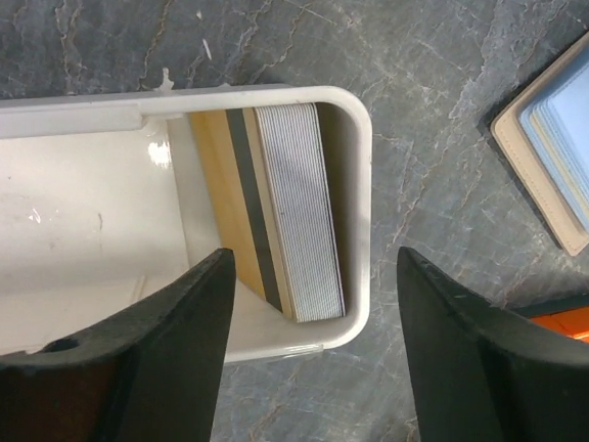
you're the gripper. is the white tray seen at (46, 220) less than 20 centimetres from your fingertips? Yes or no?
yes
